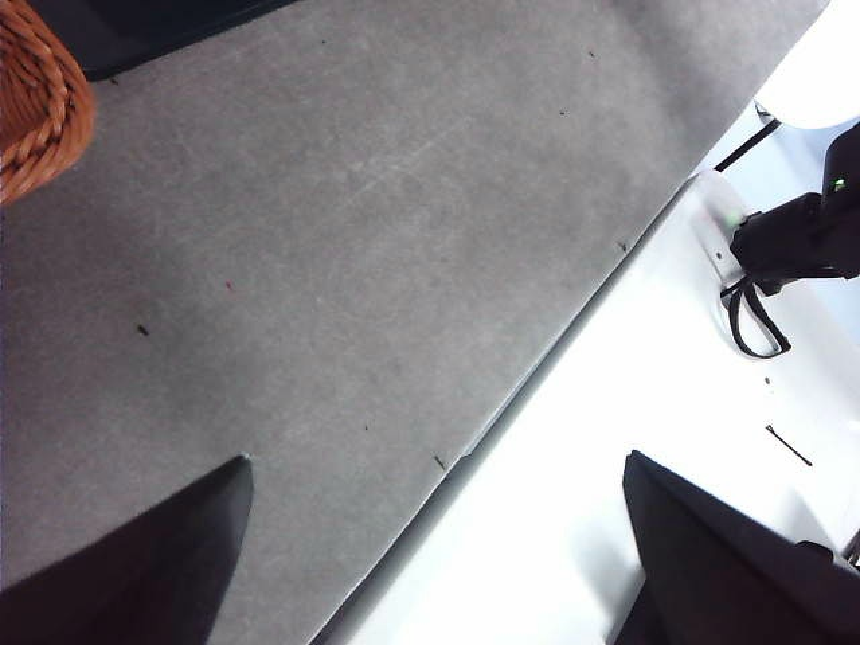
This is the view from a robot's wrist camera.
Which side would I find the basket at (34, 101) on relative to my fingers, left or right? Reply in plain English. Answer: For the basket at (34, 101), it's left.
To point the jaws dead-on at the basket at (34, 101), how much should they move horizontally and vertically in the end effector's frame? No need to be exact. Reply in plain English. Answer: Shift 15 centimetres left and 7 centimetres up.
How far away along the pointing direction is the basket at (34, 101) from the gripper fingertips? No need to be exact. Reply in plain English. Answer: Estimated 13 centimetres.
